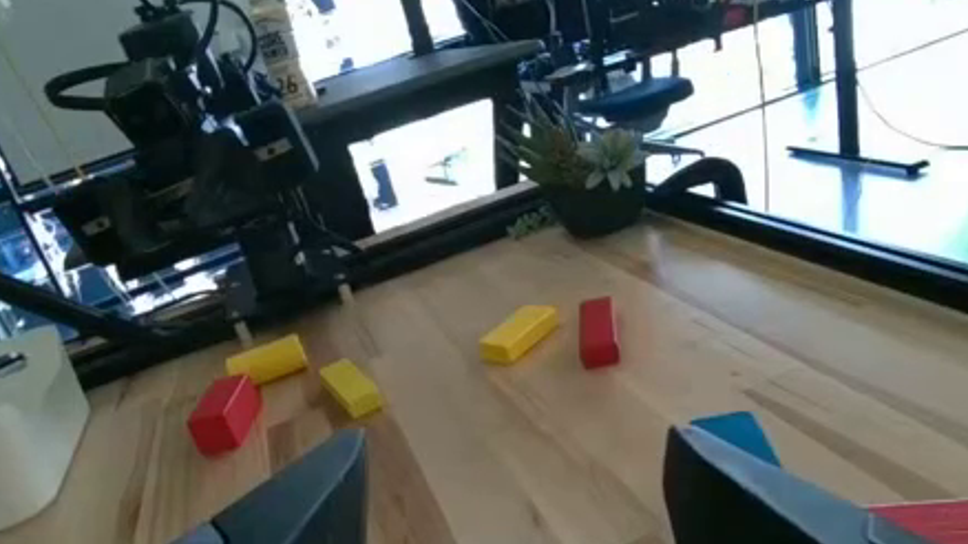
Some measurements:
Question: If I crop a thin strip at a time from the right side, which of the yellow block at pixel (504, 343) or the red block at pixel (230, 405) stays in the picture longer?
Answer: The red block.

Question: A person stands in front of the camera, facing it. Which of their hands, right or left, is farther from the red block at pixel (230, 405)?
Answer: Left.

